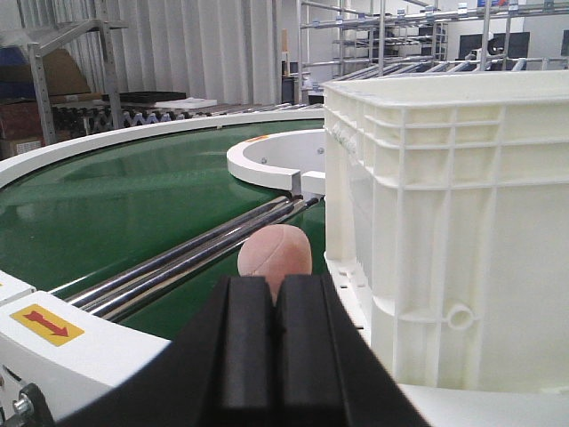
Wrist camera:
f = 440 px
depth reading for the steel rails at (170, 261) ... 60.9 centimeters
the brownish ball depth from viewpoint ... 44.9 centimeters
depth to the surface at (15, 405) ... 36.5 centimeters
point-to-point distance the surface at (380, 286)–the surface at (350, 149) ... 12.3 centimeters
